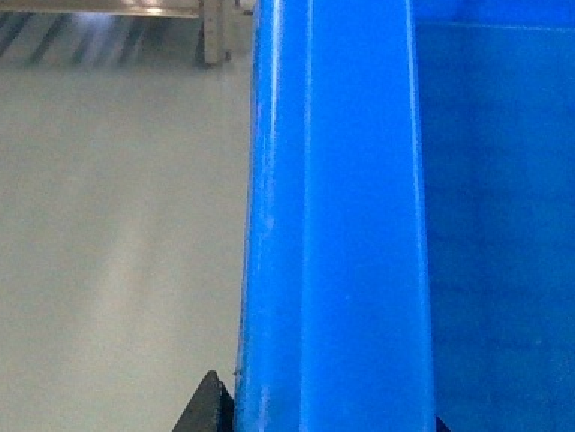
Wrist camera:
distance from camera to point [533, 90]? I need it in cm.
27.5 cm
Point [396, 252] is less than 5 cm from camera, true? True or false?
False
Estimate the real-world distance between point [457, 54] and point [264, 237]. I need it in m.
0.227 m
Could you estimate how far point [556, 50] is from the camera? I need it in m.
0.285 m
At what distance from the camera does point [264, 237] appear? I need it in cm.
8.2 cm
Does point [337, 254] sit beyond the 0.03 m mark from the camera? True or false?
True
